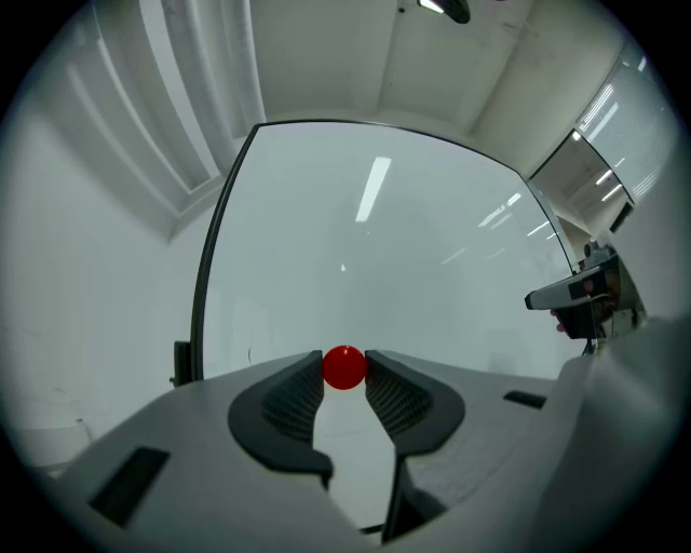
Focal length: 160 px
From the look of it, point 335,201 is 0.269 m from the camera.
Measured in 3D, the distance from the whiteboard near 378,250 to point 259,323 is 0.194 m.
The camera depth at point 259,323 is 0.187 m.
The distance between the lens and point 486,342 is 0.206 m.
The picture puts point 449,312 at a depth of 0.219 m.
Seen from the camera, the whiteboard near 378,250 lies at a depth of 0.242 m.
